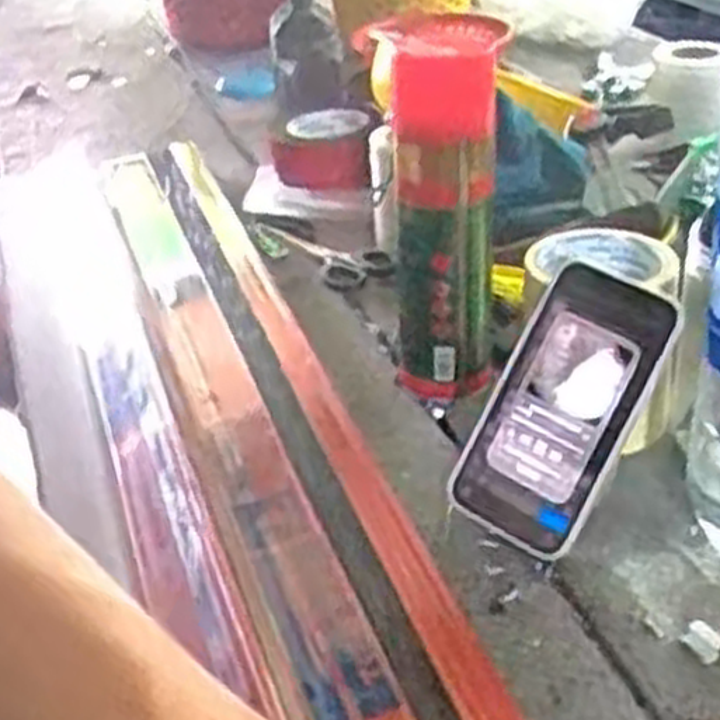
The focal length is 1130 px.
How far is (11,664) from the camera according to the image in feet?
1.087

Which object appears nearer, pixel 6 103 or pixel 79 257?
pixel 79 257

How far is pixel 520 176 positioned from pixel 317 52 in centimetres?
37.9

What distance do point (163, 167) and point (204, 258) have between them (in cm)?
20.8

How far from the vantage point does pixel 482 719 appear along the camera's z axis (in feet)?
1.685

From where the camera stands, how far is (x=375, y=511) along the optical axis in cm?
64.9

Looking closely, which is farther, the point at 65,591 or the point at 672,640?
the point at 672,640

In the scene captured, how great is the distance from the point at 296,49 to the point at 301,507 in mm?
693

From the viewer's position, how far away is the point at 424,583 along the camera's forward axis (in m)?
0.596

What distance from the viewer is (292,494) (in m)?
0.659

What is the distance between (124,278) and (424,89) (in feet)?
1.130

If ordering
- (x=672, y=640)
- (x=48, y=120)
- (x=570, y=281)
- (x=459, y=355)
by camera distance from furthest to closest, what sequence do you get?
(x=48, y=120)
(x=459, y=355)
(x=570, y=281)
(x=672, y=640)

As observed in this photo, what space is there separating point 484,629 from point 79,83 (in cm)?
108.3

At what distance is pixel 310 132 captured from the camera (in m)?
1.062

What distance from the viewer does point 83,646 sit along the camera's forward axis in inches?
12.61

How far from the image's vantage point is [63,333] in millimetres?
877

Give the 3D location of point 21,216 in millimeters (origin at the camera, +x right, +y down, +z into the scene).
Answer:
(-313, -133, 1051)

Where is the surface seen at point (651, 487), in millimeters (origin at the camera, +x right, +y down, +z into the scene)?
(173, 76, 666)

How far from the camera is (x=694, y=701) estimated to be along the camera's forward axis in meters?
0.535

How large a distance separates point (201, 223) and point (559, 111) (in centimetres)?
32.8

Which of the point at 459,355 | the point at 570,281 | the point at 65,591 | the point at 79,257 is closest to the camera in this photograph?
the point at 65,591

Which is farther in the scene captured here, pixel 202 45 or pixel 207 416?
pixel 202 45

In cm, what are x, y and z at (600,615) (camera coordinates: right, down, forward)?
(12.6, 13.4, 59.0)
